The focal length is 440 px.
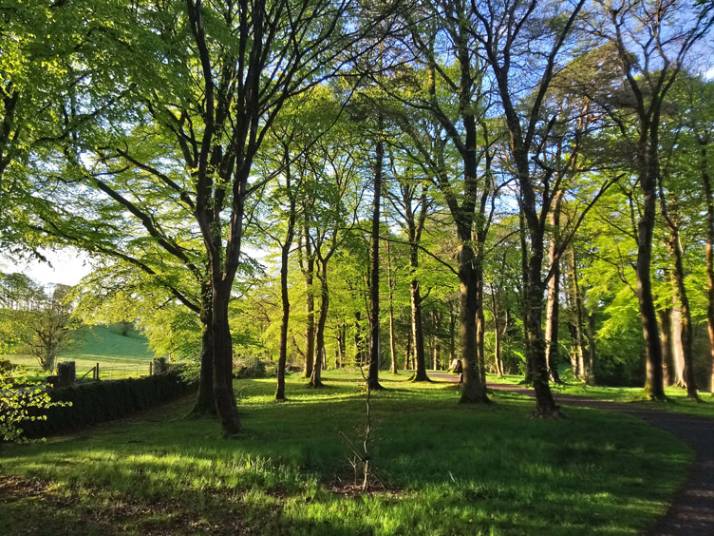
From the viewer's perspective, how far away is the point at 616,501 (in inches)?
227

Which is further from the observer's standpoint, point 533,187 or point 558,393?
point 558,393

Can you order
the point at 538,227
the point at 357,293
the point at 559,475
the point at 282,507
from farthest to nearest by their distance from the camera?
1. the point at 357,293
2. the point at 538,227
3. the point at 559,475
4. the point at 282,507

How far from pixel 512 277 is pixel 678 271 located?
8.22 m

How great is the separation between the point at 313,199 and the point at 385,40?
4688 mm

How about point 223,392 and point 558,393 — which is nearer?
point 223,392

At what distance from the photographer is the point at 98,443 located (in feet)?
31.4

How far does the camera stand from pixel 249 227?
16.2 metres

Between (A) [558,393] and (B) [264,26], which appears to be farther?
(A) [558,393]

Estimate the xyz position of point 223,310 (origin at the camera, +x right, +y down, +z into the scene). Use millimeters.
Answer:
(-3011, 945, 9596)

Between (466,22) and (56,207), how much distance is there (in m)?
11.9

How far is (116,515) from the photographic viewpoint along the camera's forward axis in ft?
15.6

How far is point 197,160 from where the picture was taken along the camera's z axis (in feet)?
39.5

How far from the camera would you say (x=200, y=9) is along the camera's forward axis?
8862mm

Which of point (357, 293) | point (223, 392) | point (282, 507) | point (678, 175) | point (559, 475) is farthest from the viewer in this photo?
point (357, 293)

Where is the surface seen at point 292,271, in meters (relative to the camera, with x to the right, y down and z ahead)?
(-3.96, 0.20, 26.29)

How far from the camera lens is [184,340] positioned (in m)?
18.7

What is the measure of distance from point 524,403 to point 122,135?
14.2m

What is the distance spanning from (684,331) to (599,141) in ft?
34.8

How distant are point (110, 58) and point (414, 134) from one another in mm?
9256

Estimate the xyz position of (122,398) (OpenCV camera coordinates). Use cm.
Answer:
(-936, 518, 1661)

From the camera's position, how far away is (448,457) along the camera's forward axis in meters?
7.41

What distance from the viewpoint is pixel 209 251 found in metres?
9.59
